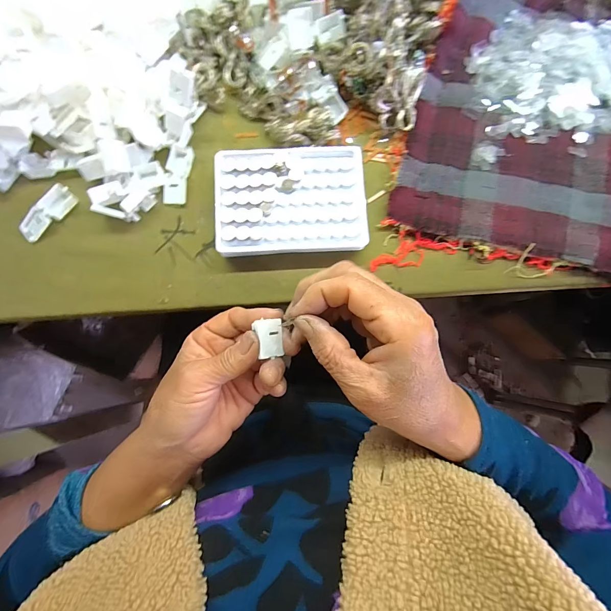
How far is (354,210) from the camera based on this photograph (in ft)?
0.96

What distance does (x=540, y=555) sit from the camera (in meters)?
0.16

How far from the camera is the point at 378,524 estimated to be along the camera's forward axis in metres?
0.19

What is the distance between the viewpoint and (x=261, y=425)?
1.173 feet

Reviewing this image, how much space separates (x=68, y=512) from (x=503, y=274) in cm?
40.6

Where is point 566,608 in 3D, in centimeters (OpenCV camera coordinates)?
(11.5, 13.4, 14.6)

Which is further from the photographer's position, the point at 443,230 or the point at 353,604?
the point at 443,230

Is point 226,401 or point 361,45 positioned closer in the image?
point 226,401

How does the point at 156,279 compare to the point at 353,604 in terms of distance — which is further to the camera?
the point at 156,279

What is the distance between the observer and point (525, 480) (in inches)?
9.28

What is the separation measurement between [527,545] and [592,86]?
399 millimetres

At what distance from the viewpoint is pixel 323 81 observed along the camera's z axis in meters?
0.32

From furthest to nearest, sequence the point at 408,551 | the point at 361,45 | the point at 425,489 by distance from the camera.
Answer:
1. the point at 361,45
2. the point at 425,489
3. the point at 408,551

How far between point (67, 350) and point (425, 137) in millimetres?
1002

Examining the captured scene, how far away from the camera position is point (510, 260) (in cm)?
30.6

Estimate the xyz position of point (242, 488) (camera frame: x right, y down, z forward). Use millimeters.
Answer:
(-50, 146, 265)

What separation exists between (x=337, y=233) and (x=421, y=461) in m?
0.19

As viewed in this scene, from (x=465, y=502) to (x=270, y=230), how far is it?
0.778 ft

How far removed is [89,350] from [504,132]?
105.7 cm

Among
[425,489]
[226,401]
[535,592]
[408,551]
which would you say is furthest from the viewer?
[226,401]

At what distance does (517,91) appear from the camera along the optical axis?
314 mm

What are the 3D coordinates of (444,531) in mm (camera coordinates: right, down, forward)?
(77, 125, 184)

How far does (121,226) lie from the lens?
30.5cm
